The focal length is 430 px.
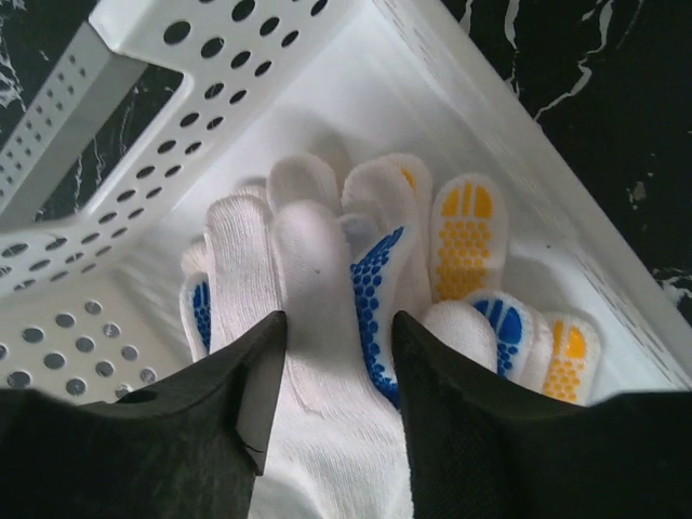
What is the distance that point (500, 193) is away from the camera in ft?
0.520

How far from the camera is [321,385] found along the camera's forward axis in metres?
0.149

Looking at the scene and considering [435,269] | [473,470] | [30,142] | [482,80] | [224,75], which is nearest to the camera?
[473,470]

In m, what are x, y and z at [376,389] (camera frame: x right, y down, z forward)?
(0.011, 0.044, 0.149)

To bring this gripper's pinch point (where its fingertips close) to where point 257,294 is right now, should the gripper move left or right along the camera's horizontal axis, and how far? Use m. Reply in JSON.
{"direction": "left", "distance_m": 0.029}

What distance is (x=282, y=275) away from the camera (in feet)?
0.471

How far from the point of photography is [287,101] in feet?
0.585

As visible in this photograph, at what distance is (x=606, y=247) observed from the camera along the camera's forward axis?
3.43 inches

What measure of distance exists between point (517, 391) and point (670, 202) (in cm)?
12.2

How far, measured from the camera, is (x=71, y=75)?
0.111m

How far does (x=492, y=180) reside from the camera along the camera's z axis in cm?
16.2

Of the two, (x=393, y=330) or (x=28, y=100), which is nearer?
(x=393, y=330)

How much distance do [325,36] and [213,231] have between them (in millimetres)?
87

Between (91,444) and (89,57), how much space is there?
10.5cm

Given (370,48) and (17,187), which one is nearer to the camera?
(17,187)

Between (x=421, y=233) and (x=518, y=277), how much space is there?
45 mm

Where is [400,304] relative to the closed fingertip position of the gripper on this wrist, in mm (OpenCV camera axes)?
(22, -5, 5)

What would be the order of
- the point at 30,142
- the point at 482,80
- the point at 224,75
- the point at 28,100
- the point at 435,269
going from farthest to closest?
1. the point at 28,100
2. the point at 435,269
3. the point at 224,75
4. the point at 30,142
5. the point at 482,80

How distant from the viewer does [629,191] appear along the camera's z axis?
154mm

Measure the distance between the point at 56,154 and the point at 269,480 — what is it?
6.20 inches

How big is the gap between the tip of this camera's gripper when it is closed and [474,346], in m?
0.051

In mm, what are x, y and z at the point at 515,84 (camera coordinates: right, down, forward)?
(62, -66, 156)

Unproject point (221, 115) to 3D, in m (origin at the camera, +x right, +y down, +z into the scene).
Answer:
(-0.049, -0.058, 0.166)

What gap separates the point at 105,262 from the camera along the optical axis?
0.704 ft

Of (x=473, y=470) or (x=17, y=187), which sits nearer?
(x=473, y=470)

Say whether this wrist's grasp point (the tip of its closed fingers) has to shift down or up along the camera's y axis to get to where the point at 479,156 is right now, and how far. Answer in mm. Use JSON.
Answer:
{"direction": "up", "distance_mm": 61}

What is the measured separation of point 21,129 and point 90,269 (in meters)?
0.104
